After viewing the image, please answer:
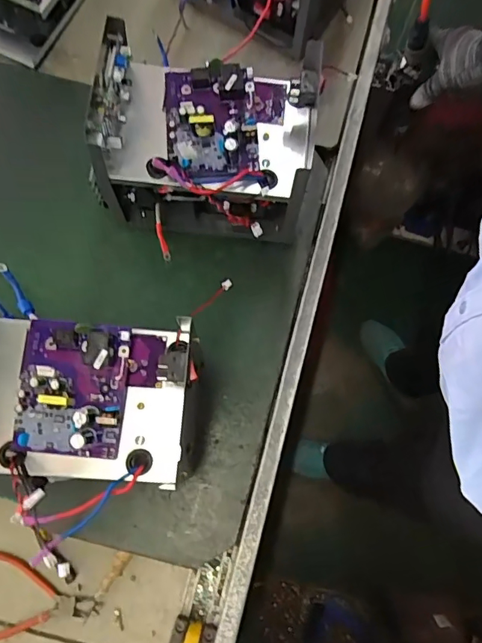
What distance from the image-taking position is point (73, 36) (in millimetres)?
743

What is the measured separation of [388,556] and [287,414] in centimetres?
84.9

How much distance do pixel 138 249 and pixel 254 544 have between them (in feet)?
1.33

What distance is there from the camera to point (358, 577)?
1.19 meters

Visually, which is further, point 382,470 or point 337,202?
point 382,470

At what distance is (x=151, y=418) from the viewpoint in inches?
18.33

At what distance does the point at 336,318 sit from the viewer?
1.39 m

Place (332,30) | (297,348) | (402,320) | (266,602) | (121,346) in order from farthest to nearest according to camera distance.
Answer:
(402,320)
(266,602)
(332,30)
(297,348)
(121,346)

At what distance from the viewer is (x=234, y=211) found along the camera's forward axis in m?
0.59

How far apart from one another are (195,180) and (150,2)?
438 millimetres

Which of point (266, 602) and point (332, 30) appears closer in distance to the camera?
point (332, 30)

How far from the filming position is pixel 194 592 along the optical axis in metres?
0.59

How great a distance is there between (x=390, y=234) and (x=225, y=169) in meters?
0.98

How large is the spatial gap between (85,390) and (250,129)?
31.7 centimetres

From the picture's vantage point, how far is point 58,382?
0.45 metres

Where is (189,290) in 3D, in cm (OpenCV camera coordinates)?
(-6.9, -4.1, 65.9)

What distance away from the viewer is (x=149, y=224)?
0.66 m

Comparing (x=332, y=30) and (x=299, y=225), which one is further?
(x=332, y=30)

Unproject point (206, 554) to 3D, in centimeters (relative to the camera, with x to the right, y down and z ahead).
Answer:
(-3.9, 27.2, 54.5)

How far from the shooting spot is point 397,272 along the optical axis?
4.508 ft

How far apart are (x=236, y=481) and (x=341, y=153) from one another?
48.1cm

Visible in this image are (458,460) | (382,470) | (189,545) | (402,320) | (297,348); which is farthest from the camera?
(402,320)

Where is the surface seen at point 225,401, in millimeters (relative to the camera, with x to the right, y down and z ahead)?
(-19, 103, 602)
